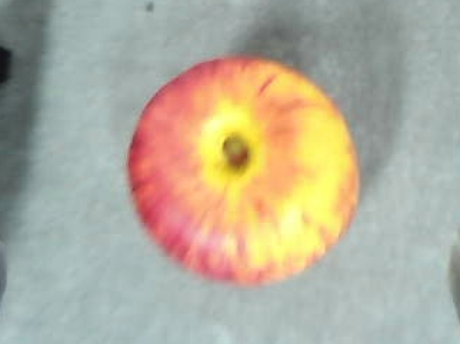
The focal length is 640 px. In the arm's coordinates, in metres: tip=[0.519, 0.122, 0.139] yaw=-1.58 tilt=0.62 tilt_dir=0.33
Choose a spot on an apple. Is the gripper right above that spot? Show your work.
Apple: at (245, 170)
Spot straight below the gripper: (271, 257)
Offset right in the image ≈ -0.006 m
Offset up in the image ≈ 0.023 m
Image right, in the arm's axes = (cos(yaw), sin(yaw)) = (cos(-1.58), sin(-1.58)) = (-0.009, -1.000)
Image up, in the arm's axes = (-sin(yaw), cos(yaw)) = (1.000, -0.009)
Move = offset right * image right + offset up * image up = -0.006 * (-0.009, -1.000) + 0.023 * (1.000, -0.009) = (0.023, 0.006) m
Target = tip + move = (0.519, 0.122) + (0.023, 0.006) = (0.542, 0.128) m
Distance to move = sqrt(0.023^2 + 0.006^2) = 0.024 m
Lined up (within 0.02 m)? 0.024 >= 0.02, so no
